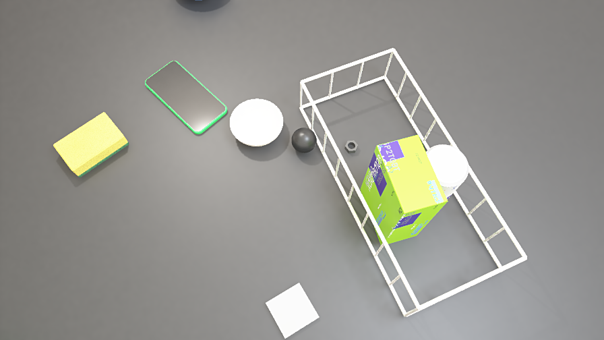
Q: Is the camera more than 0.4m away from the box at (402, 189)? Yes or no?
A: Yes.
Q: Point (278, 63) — depth? Give it in m.
A: 0.859
Q: In the actual world, point (165, 10) is how far from the phone at (186, 97)? Give it in m.
A: 0.217
Q: how far between point (367, 181) and the nut at (353, 144)
Give it in m.
A: 0.107
